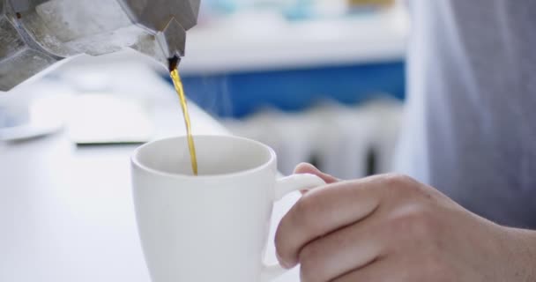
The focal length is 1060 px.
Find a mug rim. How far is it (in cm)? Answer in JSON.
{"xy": [212, 176], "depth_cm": 58.8}
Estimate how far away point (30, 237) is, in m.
0.728
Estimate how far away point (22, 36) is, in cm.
68.0
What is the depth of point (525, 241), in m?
0.676
